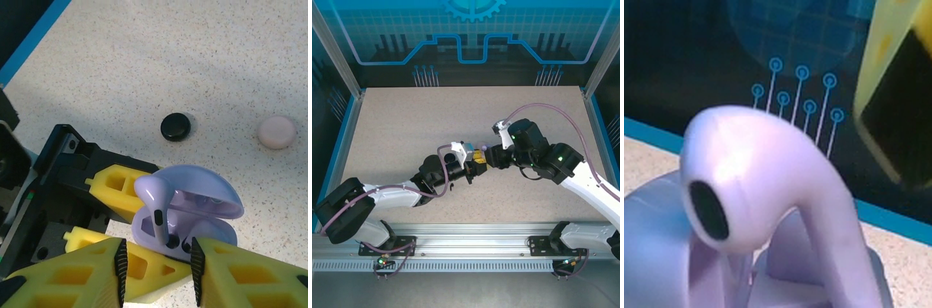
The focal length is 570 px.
1. How far is it from point (x=755, y=88) over to point (x=764, y=70), in inches? Digits only.
1.0
2. Is point (x=755, y=88) further away from the camera than point (x=896, y=162)?
Yes
3. how far away is point (x=646, y=237) from the camera in this shot
Measure in inches. Digits only.
2.5
4. How far does the camera sit from point (x=836, y=27), in inches? Digits only.
26.0
